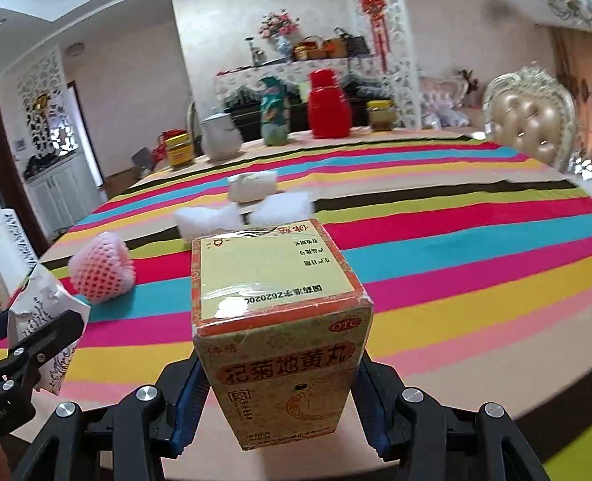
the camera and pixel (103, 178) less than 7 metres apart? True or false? True
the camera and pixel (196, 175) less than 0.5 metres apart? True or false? False
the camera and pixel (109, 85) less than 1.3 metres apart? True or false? False
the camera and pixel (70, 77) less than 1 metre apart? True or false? False
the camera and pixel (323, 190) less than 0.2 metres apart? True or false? False
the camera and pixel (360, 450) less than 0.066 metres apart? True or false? False
